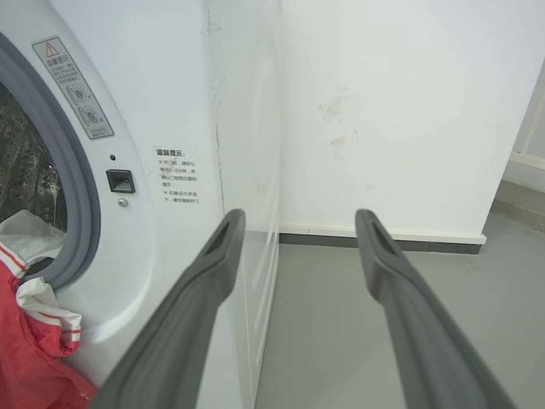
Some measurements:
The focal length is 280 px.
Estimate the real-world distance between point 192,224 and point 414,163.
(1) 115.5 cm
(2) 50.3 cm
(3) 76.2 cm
(3) 76.2 cm
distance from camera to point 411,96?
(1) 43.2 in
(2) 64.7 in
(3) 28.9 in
(3) 28.9 in
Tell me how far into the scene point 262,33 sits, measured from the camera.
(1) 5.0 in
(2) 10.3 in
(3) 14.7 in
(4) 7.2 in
(3) 14.7 in
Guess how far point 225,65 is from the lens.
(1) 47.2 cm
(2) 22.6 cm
(2) 22.6 cm
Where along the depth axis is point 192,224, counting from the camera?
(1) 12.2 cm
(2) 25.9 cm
(2) 25.9 cm
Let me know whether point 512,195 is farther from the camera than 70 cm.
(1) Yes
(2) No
(1) Yes
